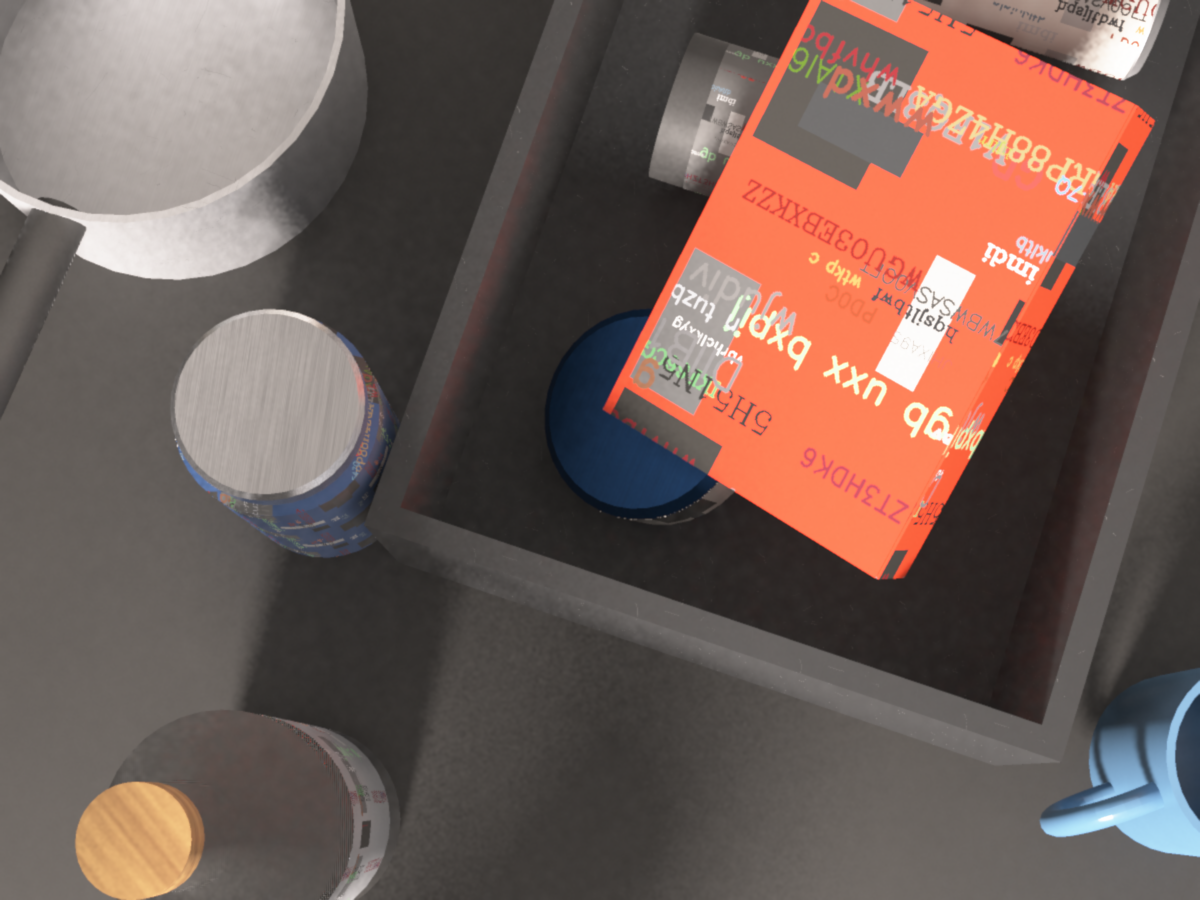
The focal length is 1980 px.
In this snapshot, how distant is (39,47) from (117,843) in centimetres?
46.1

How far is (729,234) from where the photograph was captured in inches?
29.04

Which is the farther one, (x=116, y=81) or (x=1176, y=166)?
(x=116, y=81)

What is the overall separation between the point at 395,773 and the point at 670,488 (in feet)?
0.544

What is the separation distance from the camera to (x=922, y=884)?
80.2 cm

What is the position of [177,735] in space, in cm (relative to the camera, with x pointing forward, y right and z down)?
(61.4, -13.1, 8.9)

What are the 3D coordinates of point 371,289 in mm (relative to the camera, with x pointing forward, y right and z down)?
(845, -98, -69)

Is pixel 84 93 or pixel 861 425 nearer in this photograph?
pixel 861 425

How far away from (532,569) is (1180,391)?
0.308m

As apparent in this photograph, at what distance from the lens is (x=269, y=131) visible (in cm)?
85.3

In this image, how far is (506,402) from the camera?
2.734 feet

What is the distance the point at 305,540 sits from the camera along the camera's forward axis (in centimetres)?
76.3

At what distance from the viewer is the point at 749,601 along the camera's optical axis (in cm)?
81.9

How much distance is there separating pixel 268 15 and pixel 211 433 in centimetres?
25.9

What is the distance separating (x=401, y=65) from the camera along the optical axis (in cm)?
86.2

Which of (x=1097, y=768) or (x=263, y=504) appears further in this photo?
(x=1097, y=768)

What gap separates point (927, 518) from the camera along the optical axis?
2.353ft
